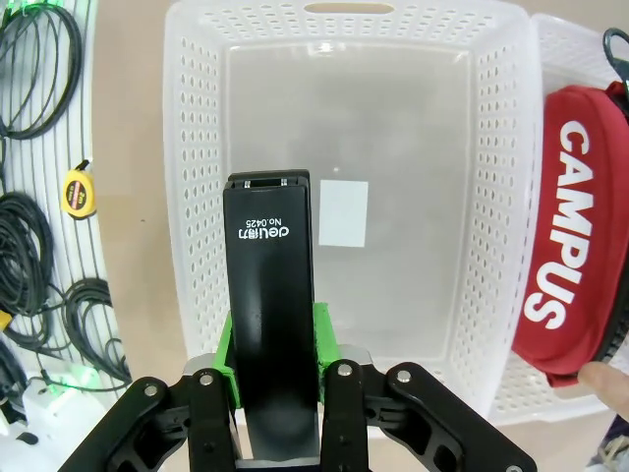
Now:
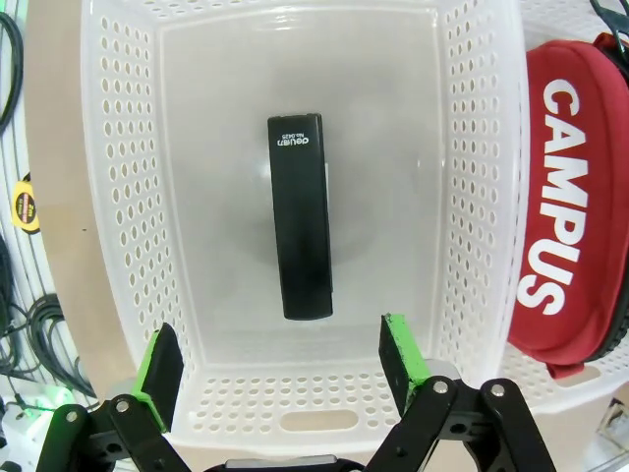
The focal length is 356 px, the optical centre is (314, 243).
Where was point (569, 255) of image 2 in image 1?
[572, 277]
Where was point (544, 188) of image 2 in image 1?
[555, 217]
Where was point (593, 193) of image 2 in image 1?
[596, 224]
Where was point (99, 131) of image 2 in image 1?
[177, 137]
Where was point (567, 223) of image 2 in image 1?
[573, 249]
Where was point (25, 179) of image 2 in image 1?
[77, 168]
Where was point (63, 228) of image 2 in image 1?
[121, 217]
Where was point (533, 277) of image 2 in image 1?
[539, 295]
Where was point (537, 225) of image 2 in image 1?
[546, 249]
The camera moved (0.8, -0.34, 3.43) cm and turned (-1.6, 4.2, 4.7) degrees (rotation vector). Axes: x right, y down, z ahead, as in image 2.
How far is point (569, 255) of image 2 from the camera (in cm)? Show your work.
In image 1: (572, 277)
Lens distortion: too large to triangulate
Estimated depth ≈ 18.0 cm
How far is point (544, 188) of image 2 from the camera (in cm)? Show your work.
In image 1: (555, 217)
Lens distortion: too large to triangulate
Estimated depth ≈ 19.3 cm
